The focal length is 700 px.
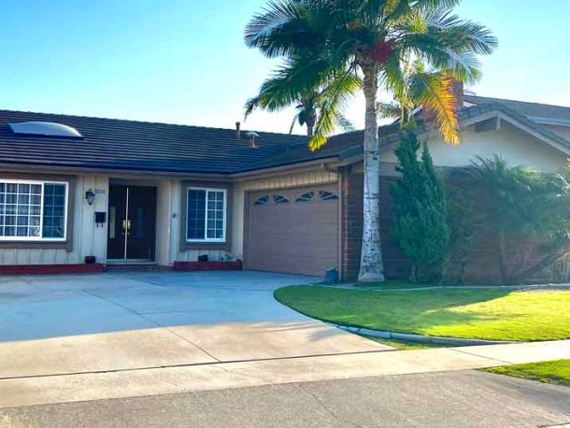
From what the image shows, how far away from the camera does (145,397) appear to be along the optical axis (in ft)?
22.8

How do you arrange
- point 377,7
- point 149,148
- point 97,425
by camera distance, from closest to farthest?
point 97,425
point 377,7
point 149,148

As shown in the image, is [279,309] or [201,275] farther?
[201,275]

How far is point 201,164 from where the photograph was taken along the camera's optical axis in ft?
73.7

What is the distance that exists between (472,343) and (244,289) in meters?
6.79

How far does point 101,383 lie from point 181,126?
1887cm

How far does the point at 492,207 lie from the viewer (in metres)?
18.0

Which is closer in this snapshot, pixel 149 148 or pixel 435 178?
pixel 435 178

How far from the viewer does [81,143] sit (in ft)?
69.6

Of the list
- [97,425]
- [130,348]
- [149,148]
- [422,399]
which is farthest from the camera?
[149,148]

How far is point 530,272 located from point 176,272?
9.92m

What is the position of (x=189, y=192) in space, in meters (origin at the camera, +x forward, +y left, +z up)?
(22.15, 3.05, 0.68)

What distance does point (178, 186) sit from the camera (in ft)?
71.8

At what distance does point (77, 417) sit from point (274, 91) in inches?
443

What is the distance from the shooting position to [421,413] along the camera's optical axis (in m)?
6.81

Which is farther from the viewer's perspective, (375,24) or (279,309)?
(375,24)

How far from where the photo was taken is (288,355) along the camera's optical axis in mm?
9150

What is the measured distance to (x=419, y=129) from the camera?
18.2 m

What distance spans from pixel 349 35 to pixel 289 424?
11626 mm

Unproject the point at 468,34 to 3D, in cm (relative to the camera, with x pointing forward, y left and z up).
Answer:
(1632, -433, 425)

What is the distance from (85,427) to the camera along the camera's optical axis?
6.01 metres

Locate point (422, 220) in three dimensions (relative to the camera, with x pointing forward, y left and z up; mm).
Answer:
(16601, -3261, -132)

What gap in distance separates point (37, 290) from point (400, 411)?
10.5m
